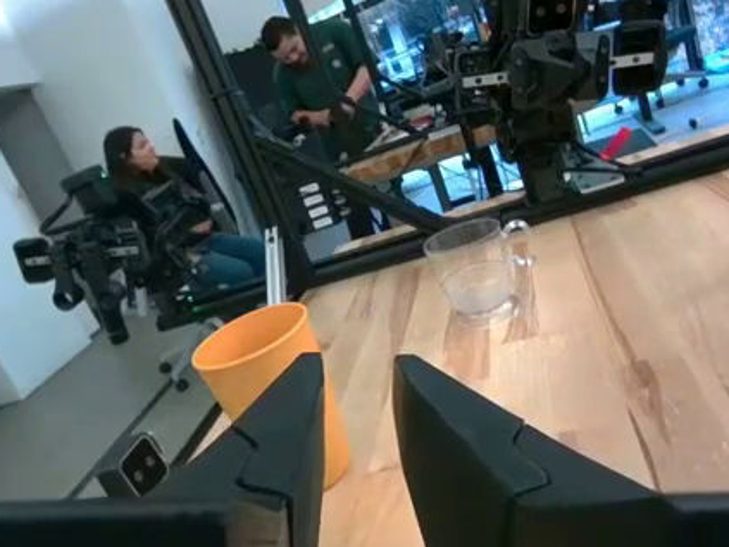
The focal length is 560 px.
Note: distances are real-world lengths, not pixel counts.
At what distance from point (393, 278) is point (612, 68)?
0.344 meters

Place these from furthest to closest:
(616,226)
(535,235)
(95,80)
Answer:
(95,80)
(535,235)
(616,226)

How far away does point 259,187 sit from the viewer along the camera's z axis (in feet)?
2.609

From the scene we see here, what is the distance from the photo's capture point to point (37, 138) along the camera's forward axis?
12.585 ft

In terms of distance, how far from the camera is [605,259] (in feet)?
1.893

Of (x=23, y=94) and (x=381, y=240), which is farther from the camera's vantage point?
(x=23, y=94)

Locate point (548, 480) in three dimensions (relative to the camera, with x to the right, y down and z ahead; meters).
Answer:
(0.020, 0.023, 0.064)

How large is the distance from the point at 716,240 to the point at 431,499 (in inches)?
21.47

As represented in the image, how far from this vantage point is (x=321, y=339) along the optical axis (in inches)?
25.67

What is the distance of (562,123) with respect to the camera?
2.240ft

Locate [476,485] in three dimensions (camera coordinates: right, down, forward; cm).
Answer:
(1.4, 2.7, 7.2)

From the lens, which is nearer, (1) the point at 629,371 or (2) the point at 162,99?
(1) the point at 629,371

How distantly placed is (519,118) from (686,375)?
39.3cm

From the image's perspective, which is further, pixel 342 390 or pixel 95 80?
pixel 95 80

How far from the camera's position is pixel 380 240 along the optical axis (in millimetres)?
865

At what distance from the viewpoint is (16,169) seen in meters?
3.692

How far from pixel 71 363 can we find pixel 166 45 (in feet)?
7.507

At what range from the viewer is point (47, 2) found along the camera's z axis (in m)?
3.578

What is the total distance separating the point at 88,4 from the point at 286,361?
13.418 feet

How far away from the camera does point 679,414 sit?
0.351m

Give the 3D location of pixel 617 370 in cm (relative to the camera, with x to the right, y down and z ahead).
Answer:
(17.8, 6.9, 41.0)

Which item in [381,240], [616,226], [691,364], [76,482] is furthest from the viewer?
[76,482]

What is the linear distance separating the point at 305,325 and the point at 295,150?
46.4cm
